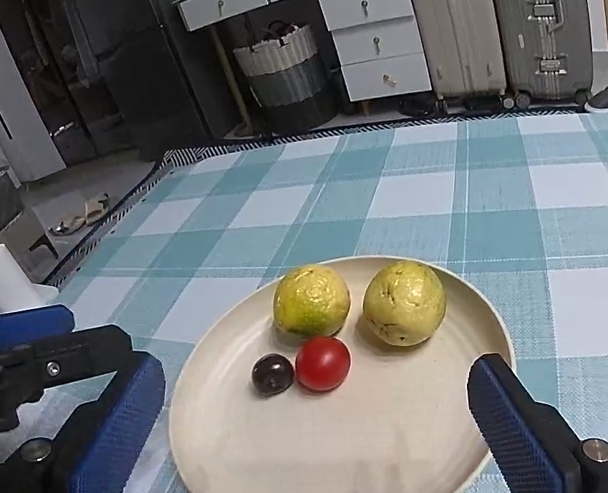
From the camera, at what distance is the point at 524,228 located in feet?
1.02

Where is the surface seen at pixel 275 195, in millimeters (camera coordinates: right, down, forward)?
(-31, -56, 482)

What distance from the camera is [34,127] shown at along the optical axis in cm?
255.4

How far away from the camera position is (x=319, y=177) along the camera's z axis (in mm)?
484

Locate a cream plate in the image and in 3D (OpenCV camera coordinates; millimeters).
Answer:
(316, 474), at (6, 120, 209)

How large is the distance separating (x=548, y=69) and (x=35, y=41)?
2702mm

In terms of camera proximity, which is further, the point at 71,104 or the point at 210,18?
the point at 71,104

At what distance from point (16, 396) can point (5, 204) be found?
1743 mm

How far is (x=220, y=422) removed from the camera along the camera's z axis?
25.2 cm

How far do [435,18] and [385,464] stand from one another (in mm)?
1577

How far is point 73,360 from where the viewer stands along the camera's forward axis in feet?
0.49

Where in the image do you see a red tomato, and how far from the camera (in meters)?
(322, 364), 0.240 meters

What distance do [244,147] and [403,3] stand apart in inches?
36.85

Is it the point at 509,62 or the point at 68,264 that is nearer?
the point at 509,62

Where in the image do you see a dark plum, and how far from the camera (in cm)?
[272, 373], 25.1 cm

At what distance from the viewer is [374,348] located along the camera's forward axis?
0.27 metres

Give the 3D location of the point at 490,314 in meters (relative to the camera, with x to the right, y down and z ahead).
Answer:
(0.104, 0.038, 0.228)

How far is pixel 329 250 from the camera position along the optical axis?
36.9 centimetres

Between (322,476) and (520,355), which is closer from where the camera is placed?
(322,476)

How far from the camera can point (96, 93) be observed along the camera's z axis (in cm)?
225.8
